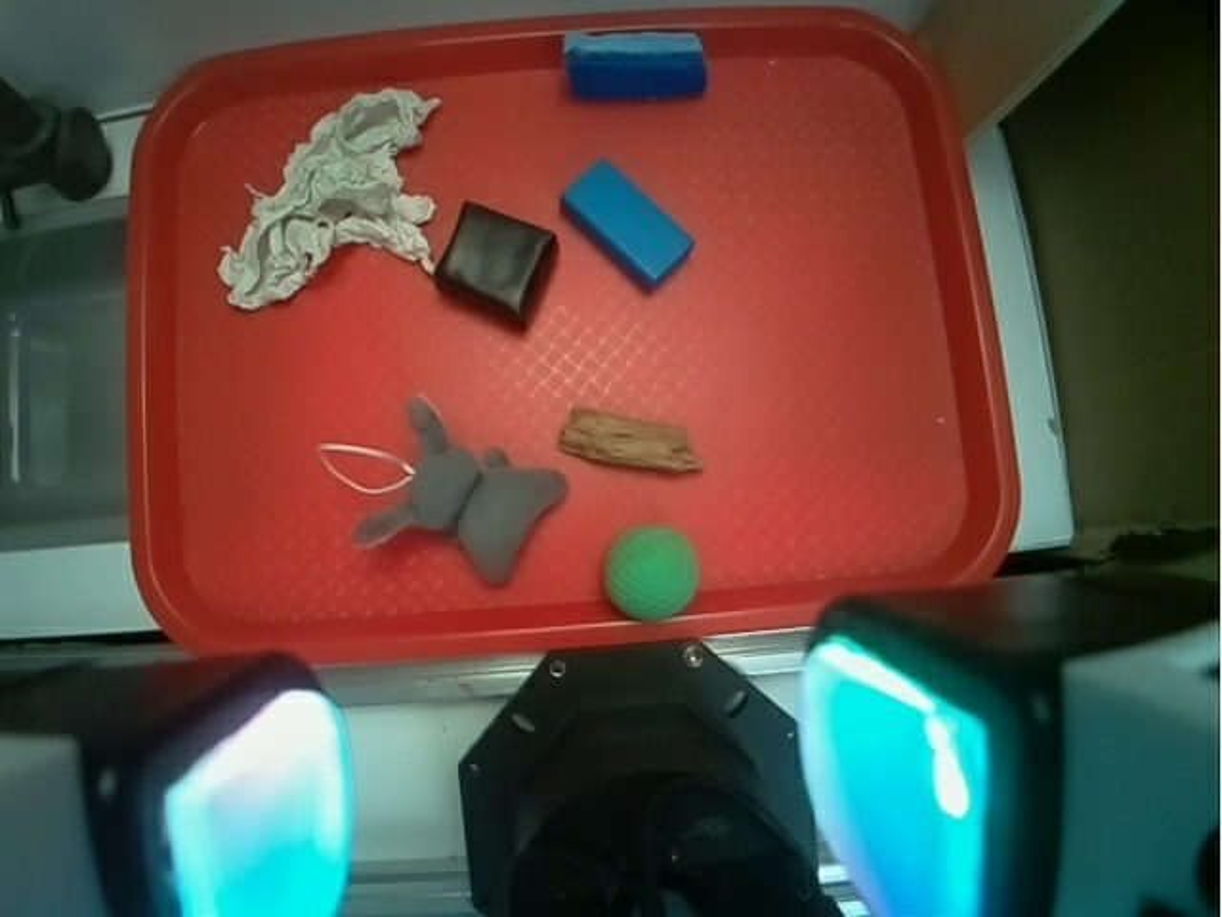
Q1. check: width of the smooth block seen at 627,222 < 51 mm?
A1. yes

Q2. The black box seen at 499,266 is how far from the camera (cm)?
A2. 28 cm from the camera.

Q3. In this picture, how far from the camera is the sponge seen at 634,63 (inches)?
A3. The sponge seen at 634,63 sits about 11 in away.

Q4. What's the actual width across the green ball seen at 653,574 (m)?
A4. I'd put it at 0.04 m.

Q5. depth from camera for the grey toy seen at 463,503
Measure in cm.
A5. It's 26 cm away.

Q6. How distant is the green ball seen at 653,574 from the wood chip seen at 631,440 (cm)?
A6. The distance is about 6 cm.

